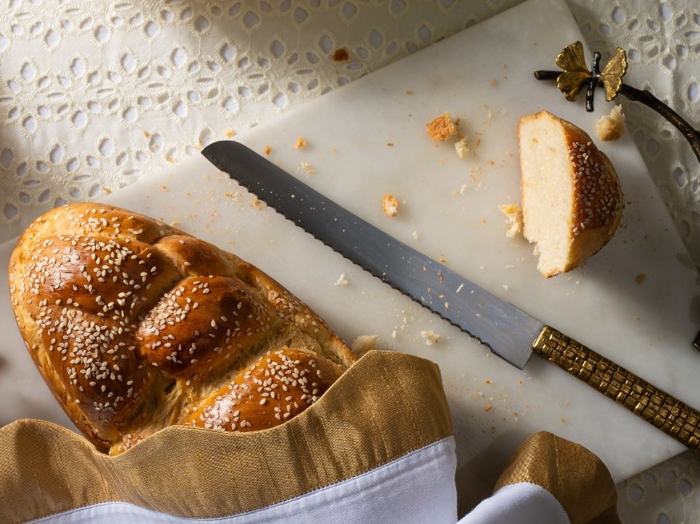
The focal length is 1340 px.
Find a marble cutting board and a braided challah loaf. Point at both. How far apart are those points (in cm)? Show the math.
Marble cutting board: pixel (430, 220), depth ≈ 75.4 cm
Braided challah loaf: pixel (162, 330), depth ≈ 66.8 cm
Difference across the image ≈ 15.6 cm
Depth difference = 75.4 - 66.8 = 8.6 cm
Total distance = sqrt(difference across the image^2 + depth difference^2) = sqrt(15.6^2 + 8.6^2) = 17.8 cm
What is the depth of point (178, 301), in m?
0.673
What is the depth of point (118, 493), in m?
0.680
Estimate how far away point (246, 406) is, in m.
0.659
